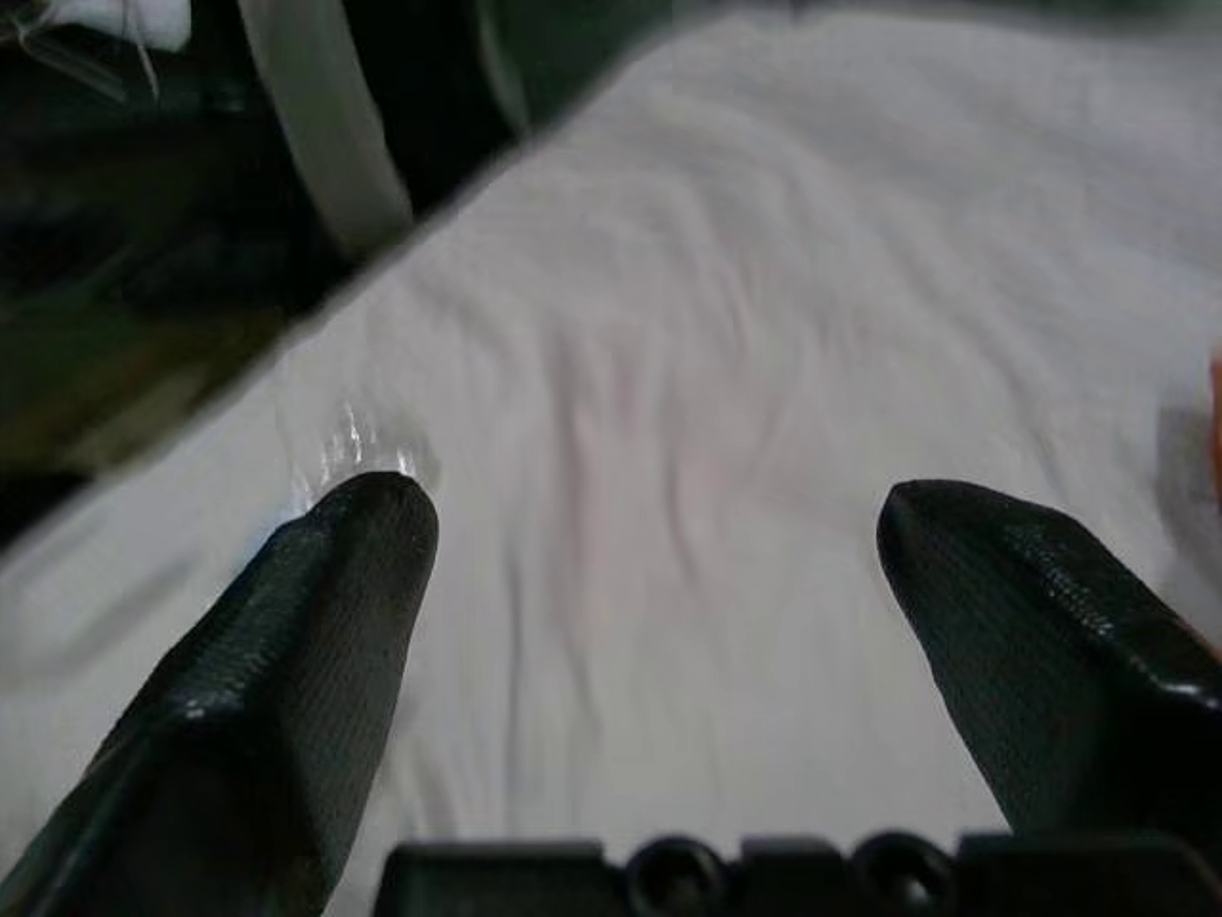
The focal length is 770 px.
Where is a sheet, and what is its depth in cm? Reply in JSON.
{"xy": [829, 258], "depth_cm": 46.8}
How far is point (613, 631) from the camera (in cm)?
31.8
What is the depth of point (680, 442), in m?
0.383
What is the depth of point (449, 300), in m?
0.497
